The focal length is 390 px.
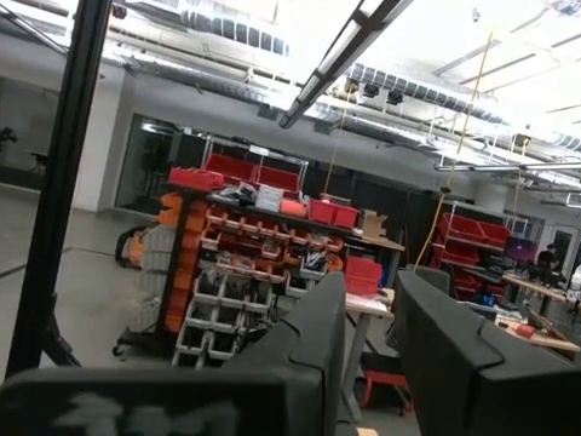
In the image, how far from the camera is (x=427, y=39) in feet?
11.482

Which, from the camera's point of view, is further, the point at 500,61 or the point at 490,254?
the point at 490,254

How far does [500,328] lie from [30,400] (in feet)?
0.224

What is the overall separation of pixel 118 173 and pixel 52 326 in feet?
17.092

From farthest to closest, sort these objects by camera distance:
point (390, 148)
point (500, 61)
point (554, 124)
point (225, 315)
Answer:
point (390, 148)
point (554, 124)
point (500, 61)
point (225, 315)

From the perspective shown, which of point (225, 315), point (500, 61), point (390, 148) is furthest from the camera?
point (390, 148)

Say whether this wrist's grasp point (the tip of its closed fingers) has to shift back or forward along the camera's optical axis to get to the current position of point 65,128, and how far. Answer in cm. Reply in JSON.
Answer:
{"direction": "forward", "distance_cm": 54.4}

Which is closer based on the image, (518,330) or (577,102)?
(518,330)

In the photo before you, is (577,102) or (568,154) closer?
(577,102)

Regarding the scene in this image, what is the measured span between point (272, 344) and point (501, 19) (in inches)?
145.40

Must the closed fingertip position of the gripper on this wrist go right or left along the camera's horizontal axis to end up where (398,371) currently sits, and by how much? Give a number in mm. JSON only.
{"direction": "right", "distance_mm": 741}

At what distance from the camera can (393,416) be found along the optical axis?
8.481 feet

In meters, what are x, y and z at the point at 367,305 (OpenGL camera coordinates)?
(0.489, -0.554, -2.436)

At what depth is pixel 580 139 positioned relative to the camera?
4.226m

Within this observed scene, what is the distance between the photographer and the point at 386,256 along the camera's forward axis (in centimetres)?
489.0

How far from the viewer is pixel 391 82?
4.156 meters

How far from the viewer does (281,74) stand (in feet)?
15.264

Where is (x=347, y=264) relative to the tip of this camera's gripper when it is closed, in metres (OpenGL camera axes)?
(0.365, -0.290, -2.473)

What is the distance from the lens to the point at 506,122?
4300mm

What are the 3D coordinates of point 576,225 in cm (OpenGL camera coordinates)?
(372.8, -10.2, -472.8)

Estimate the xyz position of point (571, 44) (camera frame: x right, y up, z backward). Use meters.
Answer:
(2.312, 1.432, -2.989)

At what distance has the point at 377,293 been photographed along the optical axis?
8.847 ft

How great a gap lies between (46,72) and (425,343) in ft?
19.384

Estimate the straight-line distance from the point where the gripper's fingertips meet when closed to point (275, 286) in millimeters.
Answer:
2338

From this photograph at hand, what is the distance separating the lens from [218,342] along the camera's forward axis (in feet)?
7.929

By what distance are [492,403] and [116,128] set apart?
5.956m

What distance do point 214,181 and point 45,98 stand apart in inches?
139.95
